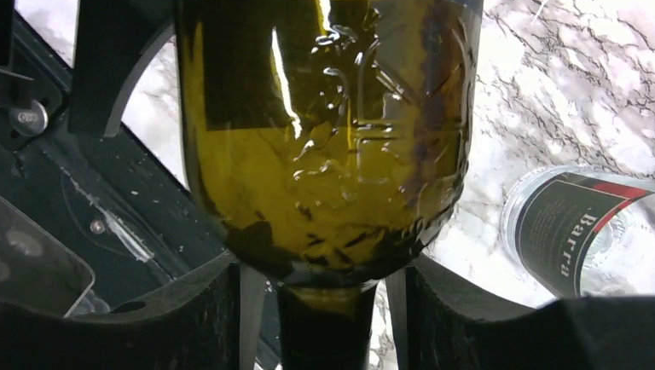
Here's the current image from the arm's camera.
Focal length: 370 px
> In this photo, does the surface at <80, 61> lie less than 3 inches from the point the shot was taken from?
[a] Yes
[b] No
b
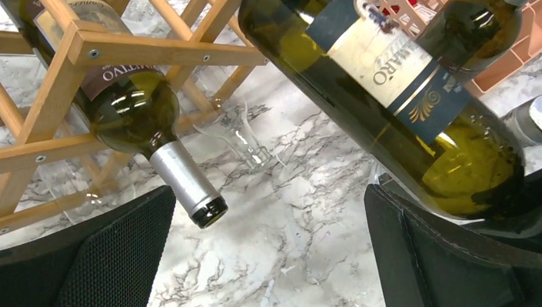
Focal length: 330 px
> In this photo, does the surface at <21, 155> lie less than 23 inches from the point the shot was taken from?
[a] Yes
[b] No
a
